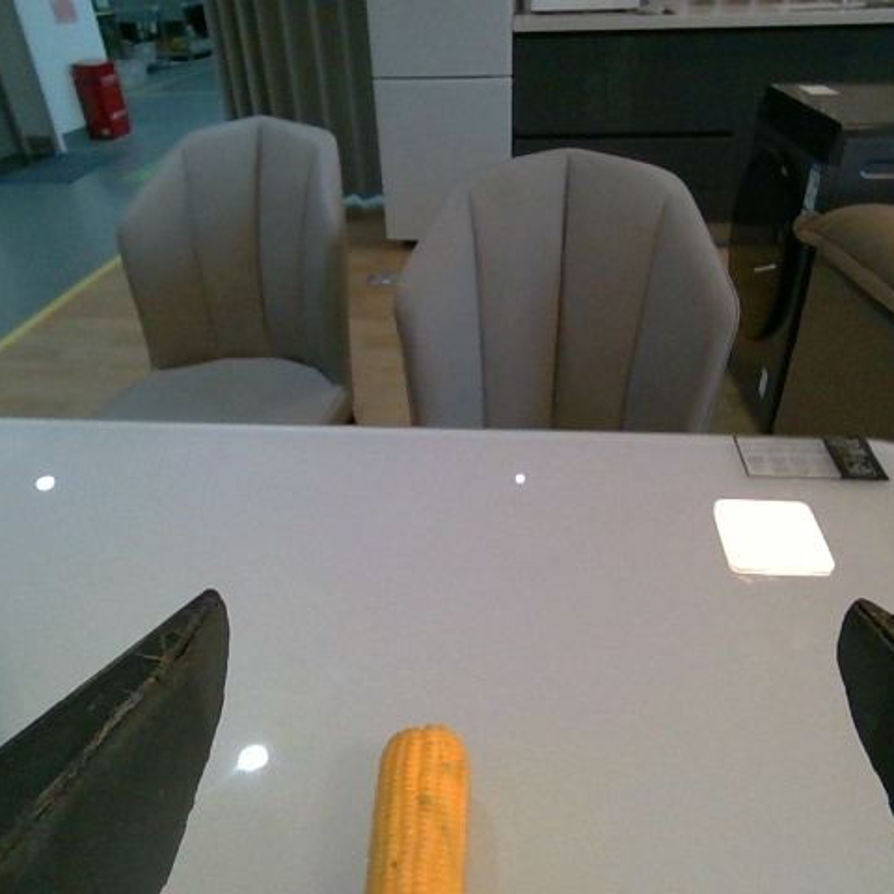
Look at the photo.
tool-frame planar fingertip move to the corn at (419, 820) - left: 3.4 centimeters and down: 27.4 centimeters
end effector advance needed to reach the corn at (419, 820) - 15.3 centimeters
